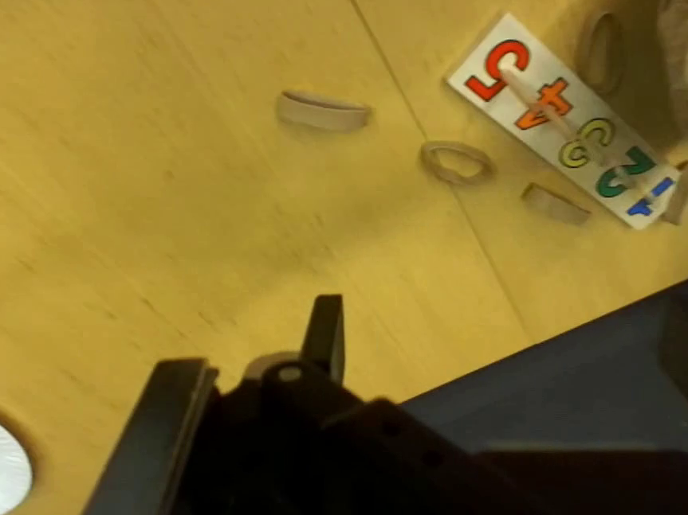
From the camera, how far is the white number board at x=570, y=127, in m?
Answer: 0.388m.
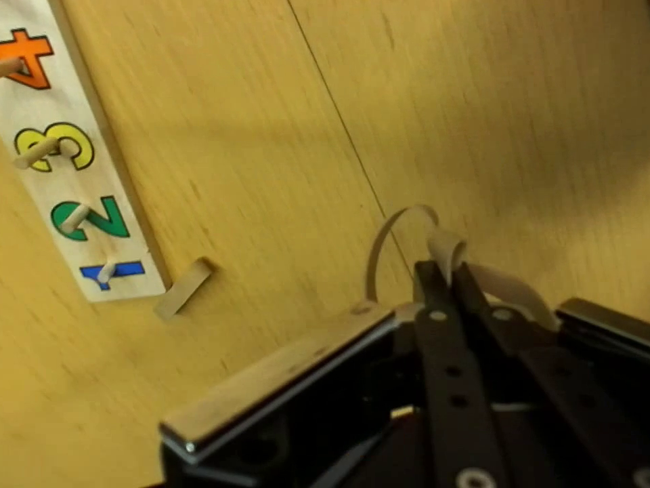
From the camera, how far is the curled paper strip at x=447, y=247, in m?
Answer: 0.162m.
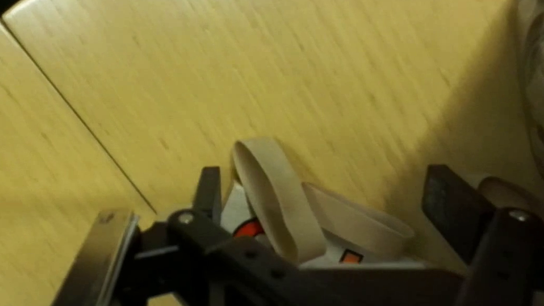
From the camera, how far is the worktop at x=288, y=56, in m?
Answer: 0.161m.
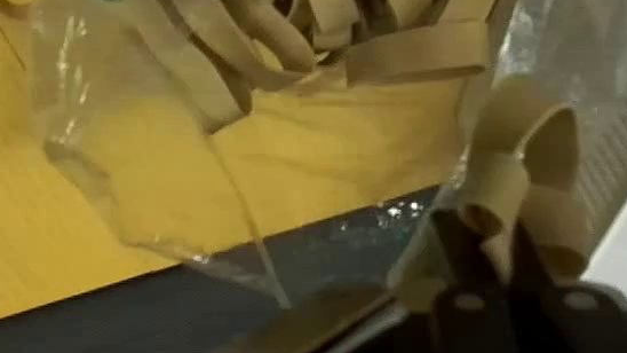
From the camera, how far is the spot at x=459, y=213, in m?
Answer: 0.163m.
